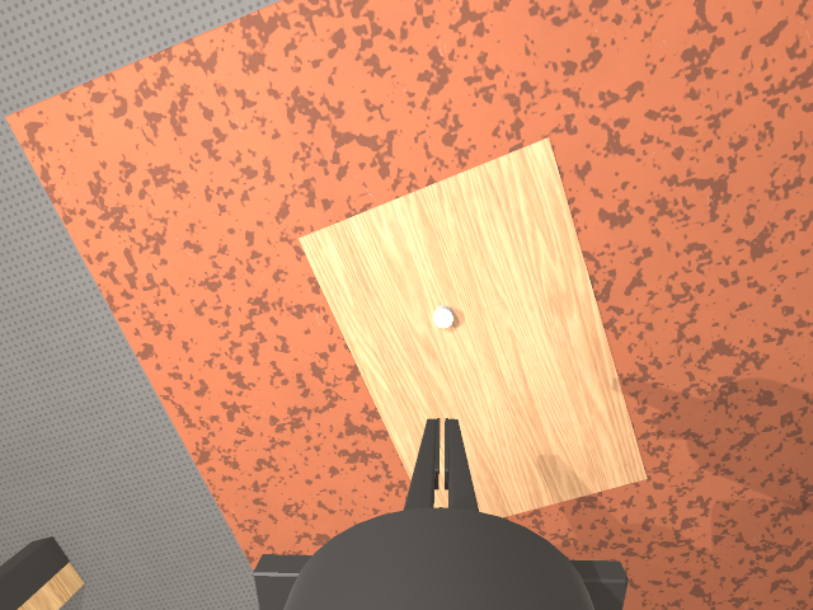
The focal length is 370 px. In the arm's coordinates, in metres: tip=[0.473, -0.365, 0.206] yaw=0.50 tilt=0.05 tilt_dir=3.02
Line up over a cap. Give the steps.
Cap: at (443, 317)
Going straight down, the gripper lands at: (451, 322)
Gap right in the picture: about -0.006 m
Gap up in the picture: about 0.009 m
Picture right, in the arm's axes = (cos(yaw), sin(yaw)) = (cos(0.50), sin(0.50)) = (0.878, 0.479)
Picture up, in the arm's axes = (-sin(yaw), cos(yaw)) = (-0.479, 0.878)
Move = gap right * picture right + gap up * picture up = -0.006 * (0.878, 0.479) + 0.009 * (-0.479, 0.878) = (-0.010, 0.005) m
Target = tip + move = (0.473, -0.365) + (-0.010, 0.005) = (0.463, -0.360) m
Length of the move = sqrt((-0.010)^2 + 0.005^2) = 0.011 m
Lined up to begin with (within 0.02 m)? 0.011 < 0.02, so yes
